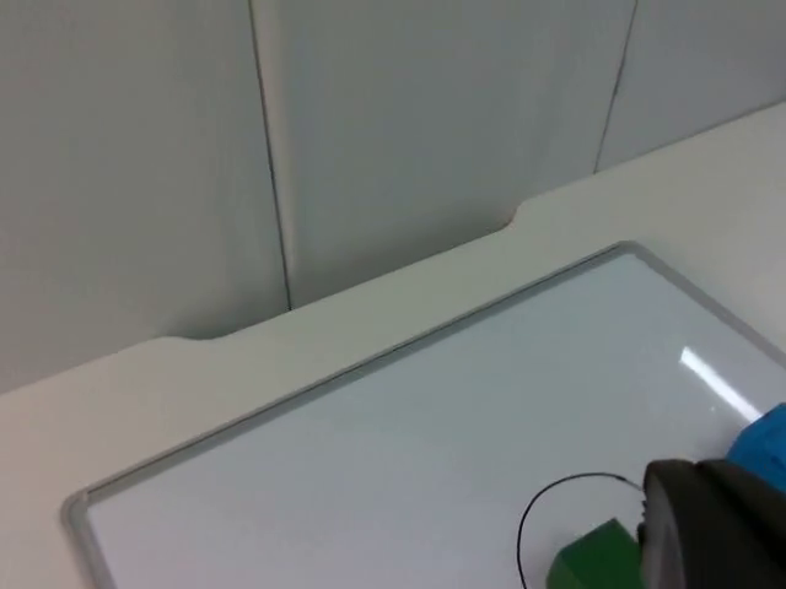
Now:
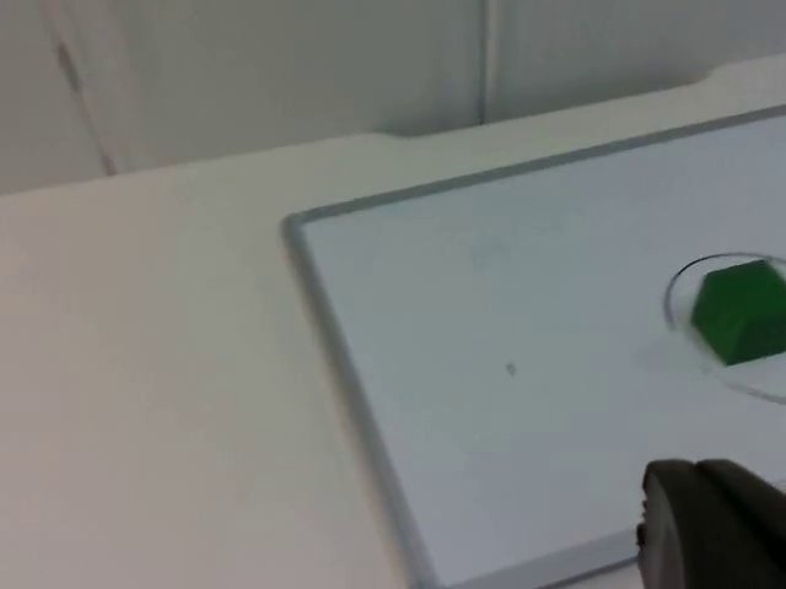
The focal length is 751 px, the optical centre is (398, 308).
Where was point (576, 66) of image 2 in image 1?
[382, 227]
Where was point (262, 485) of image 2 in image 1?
out of view
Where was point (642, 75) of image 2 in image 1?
[450, 221]
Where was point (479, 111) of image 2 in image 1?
[285, 288]
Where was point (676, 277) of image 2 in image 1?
[523, 521]
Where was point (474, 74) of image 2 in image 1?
[273, 255]
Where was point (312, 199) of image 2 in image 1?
[95, 459]
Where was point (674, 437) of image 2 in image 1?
out of view
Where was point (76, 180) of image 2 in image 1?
out of view
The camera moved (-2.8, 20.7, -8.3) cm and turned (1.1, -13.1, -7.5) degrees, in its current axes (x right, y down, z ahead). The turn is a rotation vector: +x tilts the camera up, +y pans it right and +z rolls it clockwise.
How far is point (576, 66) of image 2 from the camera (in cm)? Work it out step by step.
In image 1: (382, 227)
Lens distortion: small
Without the rotation = (382, 227) rotated by (-1.1, 13.1, 7.5) degrees = (565, 250)
Parallax in y = 250 - 66 = 184 px
Pixels from centre = 250 - 308 = -58 px
Depth = (focal length × move down - pixels from centre × move ahead) / parallax = (751 × 20.7 - (-58) × (-8.3)) / 184 = (15545.7 - 481.4) / 184 = 15064.3 / 184 = 81.9 cm
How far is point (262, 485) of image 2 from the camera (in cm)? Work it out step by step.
In image 1: out of view, so can't triangulate
Estimated depth ≈ 47.6 cm
